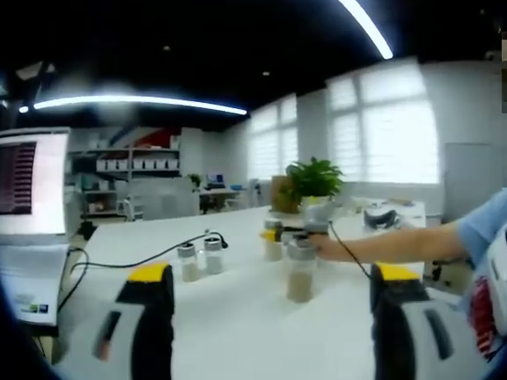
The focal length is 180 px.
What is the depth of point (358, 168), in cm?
246.0
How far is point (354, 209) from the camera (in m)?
1.165
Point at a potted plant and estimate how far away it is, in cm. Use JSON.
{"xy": [315, 179], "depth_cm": 104.6}
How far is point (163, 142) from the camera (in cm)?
440.9
